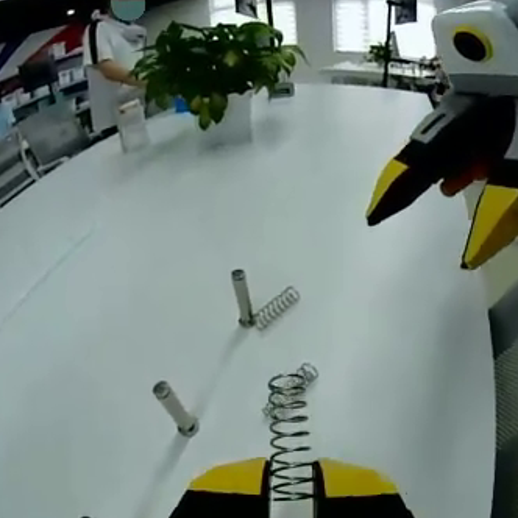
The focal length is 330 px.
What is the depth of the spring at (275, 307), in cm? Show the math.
True size ≈ 5.1 cm
Edges: (256, 324), (297, 290)
Size in the image = √((297 − 256)² + (324 − 290)²) = 53 px
Distance = focal length × true size / size in the image = 330 × 5.1 / 53 = 31.8 cm
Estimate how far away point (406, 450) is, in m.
0.209
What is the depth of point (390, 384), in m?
0.248
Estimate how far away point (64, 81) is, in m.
3.249
